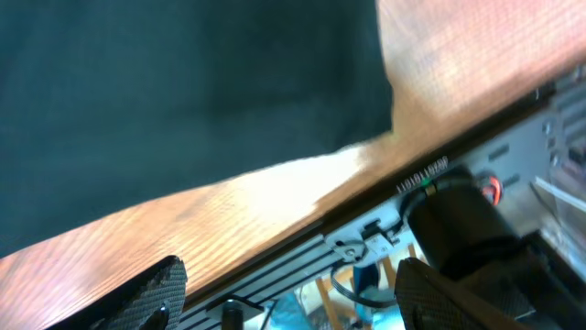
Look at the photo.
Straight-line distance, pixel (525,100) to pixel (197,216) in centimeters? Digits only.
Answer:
28.5
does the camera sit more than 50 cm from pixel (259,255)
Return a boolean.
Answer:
false
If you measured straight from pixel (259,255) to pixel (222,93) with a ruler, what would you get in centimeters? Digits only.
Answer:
18.3
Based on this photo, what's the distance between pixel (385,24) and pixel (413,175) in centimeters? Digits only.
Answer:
11.4
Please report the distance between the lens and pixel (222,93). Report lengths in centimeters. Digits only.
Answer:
20.1
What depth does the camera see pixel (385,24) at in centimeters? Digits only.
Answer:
18.4
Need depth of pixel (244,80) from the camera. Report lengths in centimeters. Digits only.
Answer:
19.7
